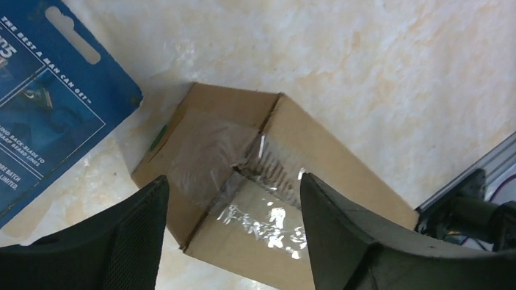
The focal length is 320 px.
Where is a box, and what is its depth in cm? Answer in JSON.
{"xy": [236, 147], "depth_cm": 16.2}
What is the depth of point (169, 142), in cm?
22.9
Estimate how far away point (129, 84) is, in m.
0.204
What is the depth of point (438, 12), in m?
0.412
